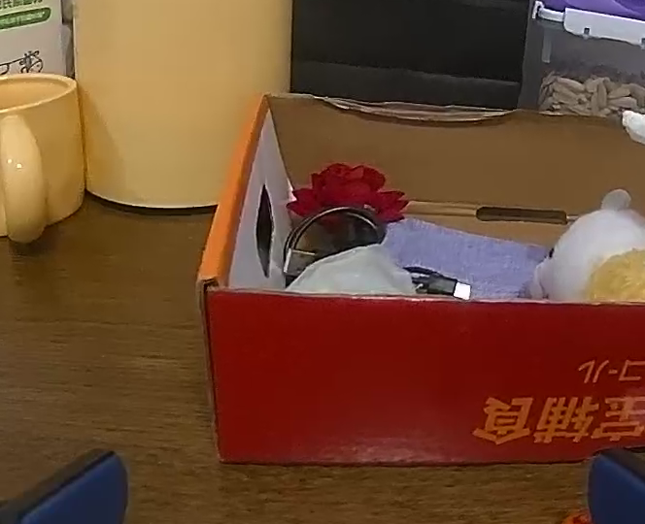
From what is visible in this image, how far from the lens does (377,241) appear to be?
0.355 m

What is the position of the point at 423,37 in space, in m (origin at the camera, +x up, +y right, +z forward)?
(0.168, 0.074, 0.520)

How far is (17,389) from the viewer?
0.275m

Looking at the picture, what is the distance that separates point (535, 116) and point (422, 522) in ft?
0.897

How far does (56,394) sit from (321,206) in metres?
0.177

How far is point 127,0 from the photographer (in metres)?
0.378

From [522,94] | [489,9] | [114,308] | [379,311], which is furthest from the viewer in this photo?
[522,94]

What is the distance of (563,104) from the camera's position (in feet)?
1.690

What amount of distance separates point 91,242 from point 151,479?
0.641ft

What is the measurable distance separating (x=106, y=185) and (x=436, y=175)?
202 mm

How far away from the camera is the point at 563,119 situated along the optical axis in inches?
16.27

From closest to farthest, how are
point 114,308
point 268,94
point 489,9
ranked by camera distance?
point 114,308, point 268,94, point 489,9

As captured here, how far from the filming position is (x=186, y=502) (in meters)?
0.226

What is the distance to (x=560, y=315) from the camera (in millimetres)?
210

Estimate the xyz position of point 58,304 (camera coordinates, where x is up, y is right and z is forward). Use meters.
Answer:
(-0.020, -0.128, 0.336)

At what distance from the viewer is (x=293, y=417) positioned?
231mm

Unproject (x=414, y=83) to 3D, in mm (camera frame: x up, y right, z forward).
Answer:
(135, 68, 534)

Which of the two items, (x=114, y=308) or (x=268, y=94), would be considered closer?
(x=114, y=308)

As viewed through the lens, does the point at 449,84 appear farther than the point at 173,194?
Yes

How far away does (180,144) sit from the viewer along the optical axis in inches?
16.33

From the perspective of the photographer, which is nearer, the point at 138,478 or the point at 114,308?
the point at 138,478

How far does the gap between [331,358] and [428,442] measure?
0.160 feet

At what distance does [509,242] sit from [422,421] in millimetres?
197
